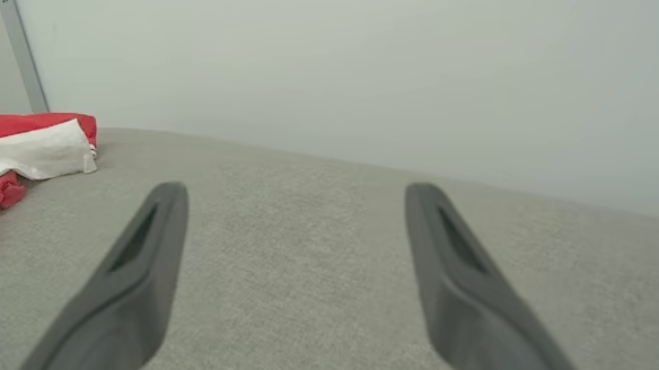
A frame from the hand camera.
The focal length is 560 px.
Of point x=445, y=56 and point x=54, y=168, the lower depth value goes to point x=54, y=168.
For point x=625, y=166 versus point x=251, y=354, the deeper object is point x=625, y=166.
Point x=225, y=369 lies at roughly 0.277 m from the camera.
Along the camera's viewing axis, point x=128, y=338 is 0.079 m out.
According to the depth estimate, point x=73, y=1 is 0.850 m from the camera.
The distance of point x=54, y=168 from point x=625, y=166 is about 0.551 m.
